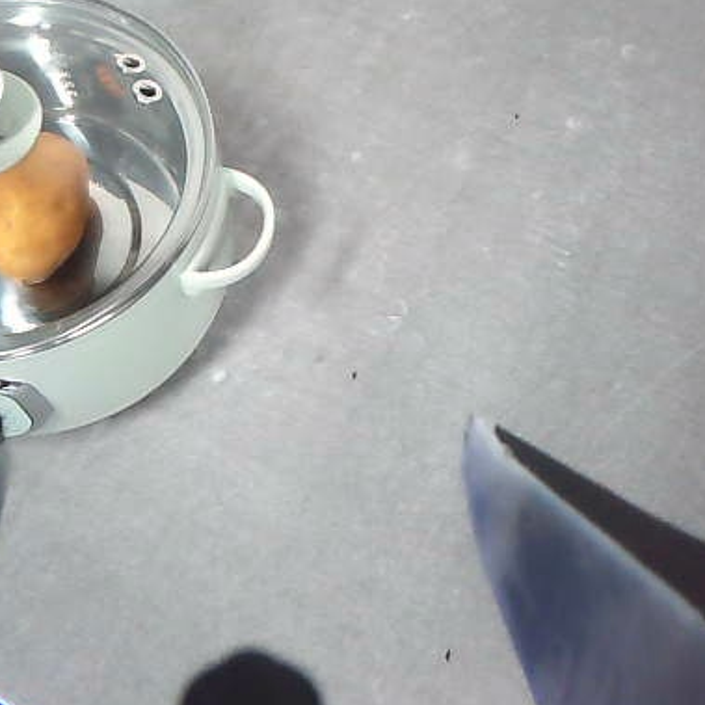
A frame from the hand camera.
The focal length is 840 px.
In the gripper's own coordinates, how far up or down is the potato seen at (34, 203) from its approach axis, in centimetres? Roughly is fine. down 6 cm
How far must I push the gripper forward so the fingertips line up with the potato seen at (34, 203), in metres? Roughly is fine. ~0.34 m
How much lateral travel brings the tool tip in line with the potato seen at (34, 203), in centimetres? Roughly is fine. left 11 cm
